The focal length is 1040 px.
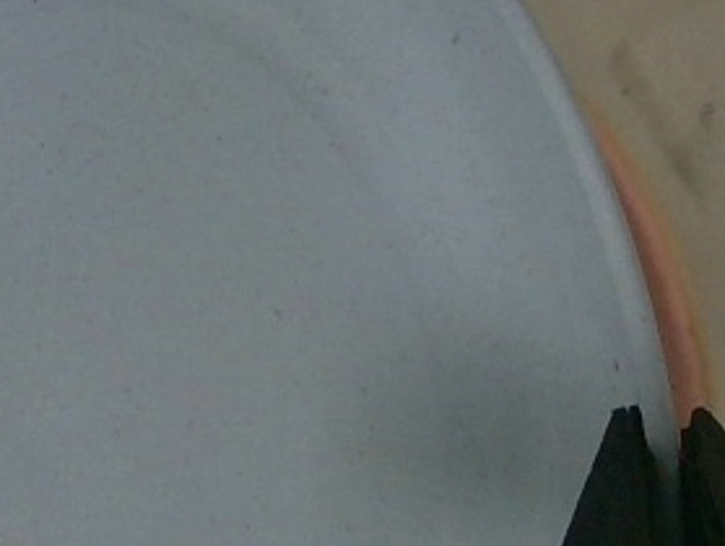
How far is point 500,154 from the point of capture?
0.387ft

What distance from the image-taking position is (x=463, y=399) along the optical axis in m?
0.126

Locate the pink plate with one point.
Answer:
(674, 305)

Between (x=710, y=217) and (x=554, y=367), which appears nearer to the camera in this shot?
(x=554, y=367)

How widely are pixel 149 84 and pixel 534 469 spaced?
3.09 inches

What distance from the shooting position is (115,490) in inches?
6.01

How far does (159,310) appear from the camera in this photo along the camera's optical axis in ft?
0.491

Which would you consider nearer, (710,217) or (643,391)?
(643,391)

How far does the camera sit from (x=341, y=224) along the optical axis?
136 mm

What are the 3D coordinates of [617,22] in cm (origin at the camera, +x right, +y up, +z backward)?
(5.7, 5.6, -22.5)

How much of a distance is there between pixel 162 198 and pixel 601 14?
4.78 inches

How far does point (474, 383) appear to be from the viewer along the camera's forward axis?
0.125 meters

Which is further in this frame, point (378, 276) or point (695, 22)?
point (695, 22)

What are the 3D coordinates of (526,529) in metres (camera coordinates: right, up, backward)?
(0.019, -0.030, -0.121)

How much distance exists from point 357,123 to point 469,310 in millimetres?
29

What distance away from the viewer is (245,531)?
0.464 feet

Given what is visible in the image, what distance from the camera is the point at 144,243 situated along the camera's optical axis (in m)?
0.152

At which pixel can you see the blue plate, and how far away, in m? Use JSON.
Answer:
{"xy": [146, 261], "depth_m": 0.151}

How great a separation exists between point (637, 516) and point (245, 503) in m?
0.071
